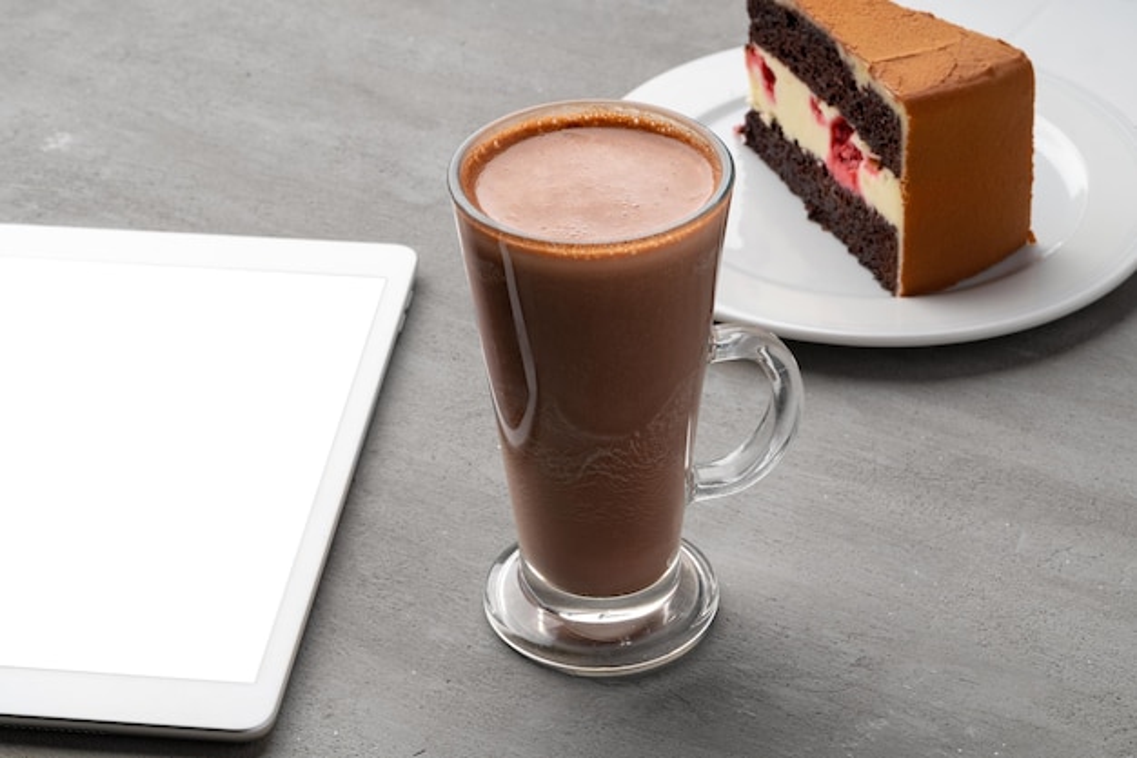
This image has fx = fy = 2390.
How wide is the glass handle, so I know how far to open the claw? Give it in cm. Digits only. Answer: 2.9
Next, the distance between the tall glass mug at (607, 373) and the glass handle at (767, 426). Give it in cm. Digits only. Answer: 6.7
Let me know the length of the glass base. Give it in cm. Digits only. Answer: 6.3
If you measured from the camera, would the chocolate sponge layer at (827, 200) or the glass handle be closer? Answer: glass handle
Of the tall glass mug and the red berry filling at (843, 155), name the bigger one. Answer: tall glass mug
